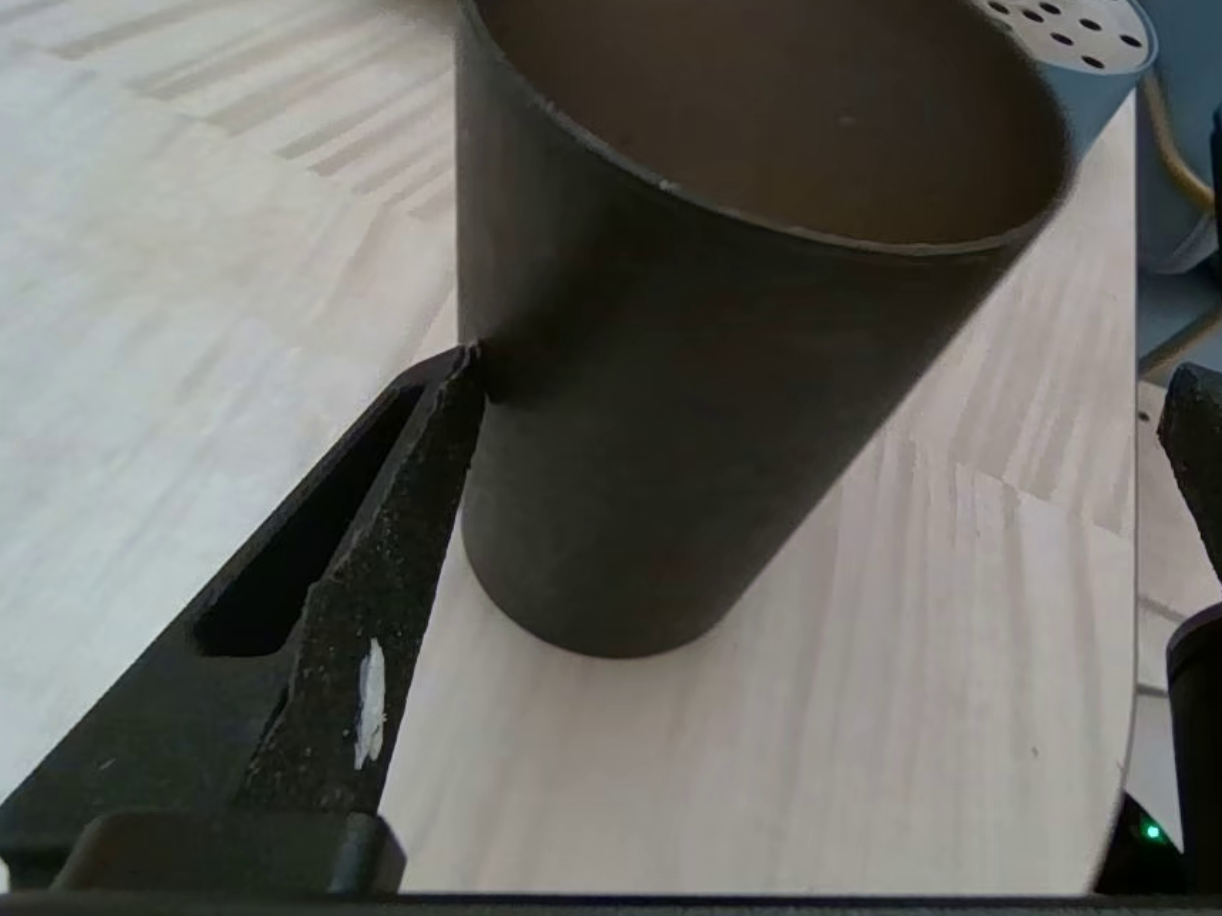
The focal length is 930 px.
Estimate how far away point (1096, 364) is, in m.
0.288
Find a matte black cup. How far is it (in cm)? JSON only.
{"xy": [763, 142], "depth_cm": 16.4}
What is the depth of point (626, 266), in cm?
10.6
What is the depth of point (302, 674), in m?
0.078
